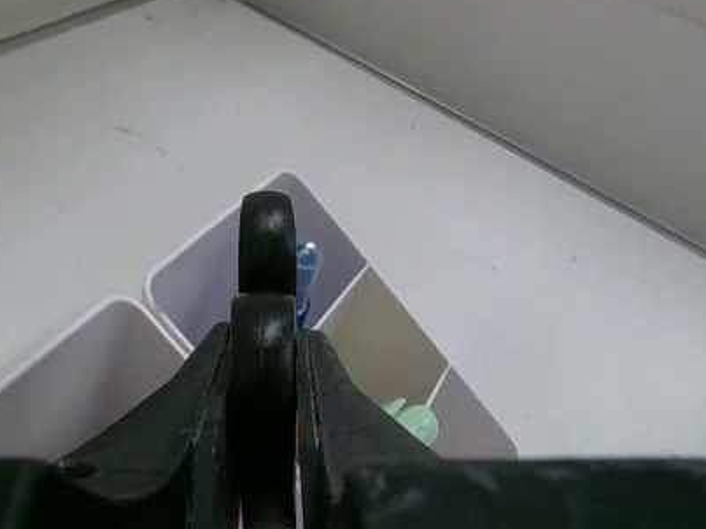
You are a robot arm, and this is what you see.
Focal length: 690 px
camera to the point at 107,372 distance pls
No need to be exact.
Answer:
21 cm
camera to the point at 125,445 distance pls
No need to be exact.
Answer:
8 cm
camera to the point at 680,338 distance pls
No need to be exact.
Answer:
52 cm
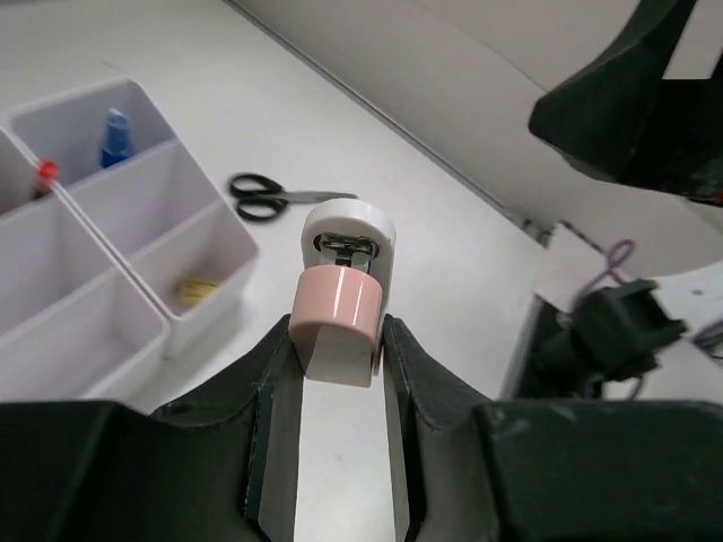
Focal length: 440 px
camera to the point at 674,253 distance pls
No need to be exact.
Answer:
68 cm
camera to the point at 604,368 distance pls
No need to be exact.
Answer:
42 cm
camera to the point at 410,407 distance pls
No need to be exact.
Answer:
8 cm
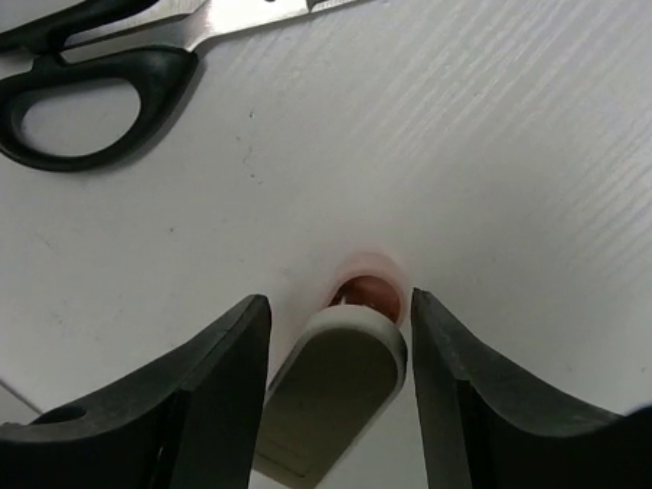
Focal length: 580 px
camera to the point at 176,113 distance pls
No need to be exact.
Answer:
16 cm
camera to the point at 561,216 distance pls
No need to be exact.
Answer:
16 cm
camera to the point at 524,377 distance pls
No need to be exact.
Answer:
9 cm
